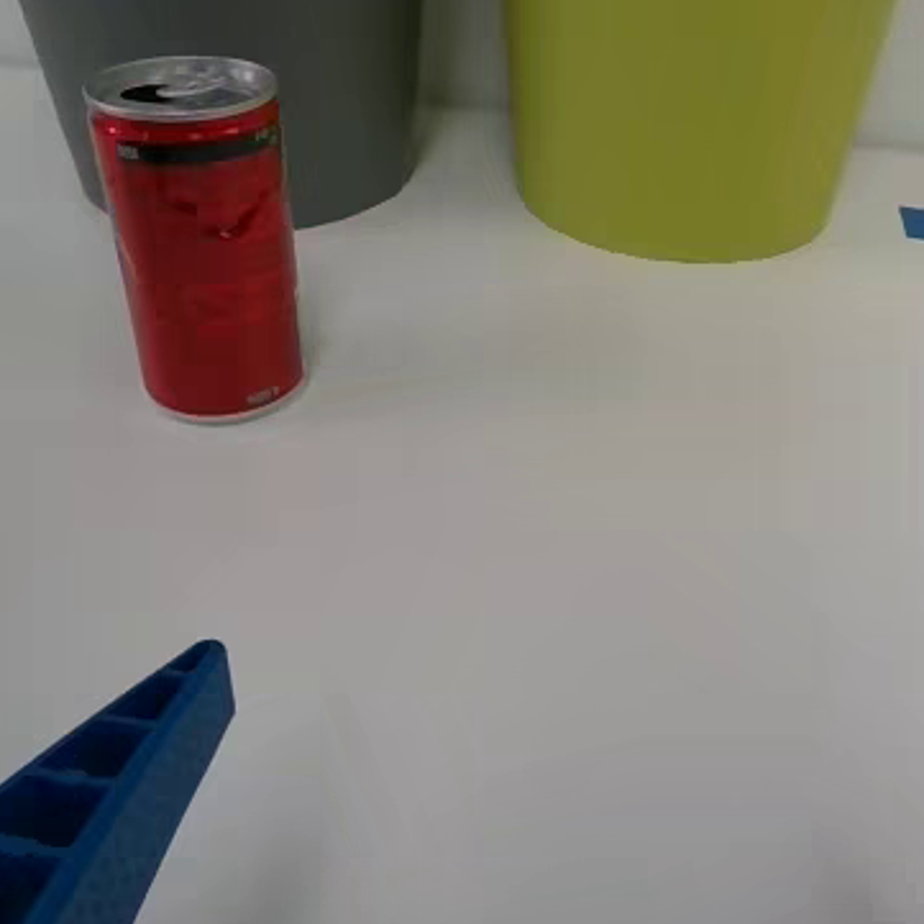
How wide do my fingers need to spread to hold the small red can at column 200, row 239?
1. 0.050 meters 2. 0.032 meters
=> 1
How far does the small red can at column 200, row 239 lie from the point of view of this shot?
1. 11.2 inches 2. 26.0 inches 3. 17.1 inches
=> 1
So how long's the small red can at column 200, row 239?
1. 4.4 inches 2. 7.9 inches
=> 1
